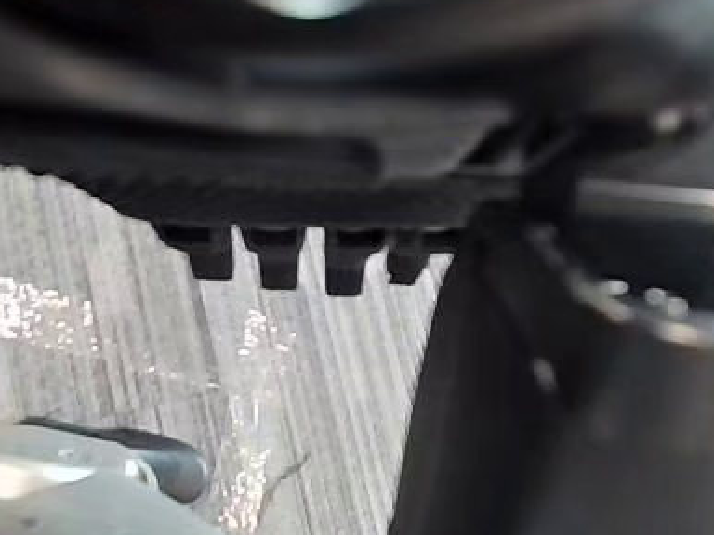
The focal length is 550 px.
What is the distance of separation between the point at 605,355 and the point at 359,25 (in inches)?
1.27

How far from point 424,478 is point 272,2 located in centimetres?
4.9

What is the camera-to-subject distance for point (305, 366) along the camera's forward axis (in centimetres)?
59.4

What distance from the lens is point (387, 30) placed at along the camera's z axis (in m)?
0.047

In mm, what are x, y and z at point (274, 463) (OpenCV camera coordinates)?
(-87, 209, 563)

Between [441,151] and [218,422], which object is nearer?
[441,151]

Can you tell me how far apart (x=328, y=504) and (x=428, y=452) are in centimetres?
56.2

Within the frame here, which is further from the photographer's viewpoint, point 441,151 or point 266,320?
point 266,320

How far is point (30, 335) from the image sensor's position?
1.724 ft

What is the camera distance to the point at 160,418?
1.764ft

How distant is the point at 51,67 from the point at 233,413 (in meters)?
0.550

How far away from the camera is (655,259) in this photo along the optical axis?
0.050 m

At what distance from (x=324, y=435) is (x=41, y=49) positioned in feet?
1.881

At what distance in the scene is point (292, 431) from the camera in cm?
57.6

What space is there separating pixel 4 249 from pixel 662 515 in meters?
0.625

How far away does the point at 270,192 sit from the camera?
0.067 m

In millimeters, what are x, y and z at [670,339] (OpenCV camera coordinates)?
(23, 5, 43)

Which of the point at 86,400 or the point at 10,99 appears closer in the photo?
the point at 10,99

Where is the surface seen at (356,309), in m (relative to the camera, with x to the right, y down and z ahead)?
(-0.001, 0.048, 0.627)

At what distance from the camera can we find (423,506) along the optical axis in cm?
6.0

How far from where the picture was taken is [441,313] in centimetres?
6.7
